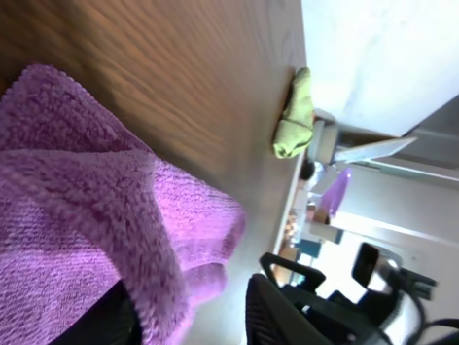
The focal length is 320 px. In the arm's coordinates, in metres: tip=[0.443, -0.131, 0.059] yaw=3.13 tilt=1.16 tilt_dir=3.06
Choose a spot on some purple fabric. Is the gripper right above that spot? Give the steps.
Purple fabric: pixel (25, 238)
Spot straight below the gripper: (44, 233)
Error right in the picture ~ -0.006 m
Error up in the picture ~ 0.003 m
Picture right, in the arm's axes = (cos(yaw), sin(yaw)) = (cos(3.13), sin(3.13)) = (-1.000, 0.012)
Picture up, in the arm's axes = (-sin(yaw), cos(yaw)) = (-0.012, -1.000)
Move = error right * picture right + error up * picture up = -0.006 * (-1.000, 0.012) + 0.003 * (-0.012, -1.000) = (0.006, -0.003) m
New position = tip + move = (0.443, -0.131) + (0.006, -0.003) = (0.449, -0.134) m
Distance to move = sqrt(0.006**2 + (-0.003)**2) = 0.007 m
Lined up (within 0.02 m)? 0.007 < 0.02, so yes
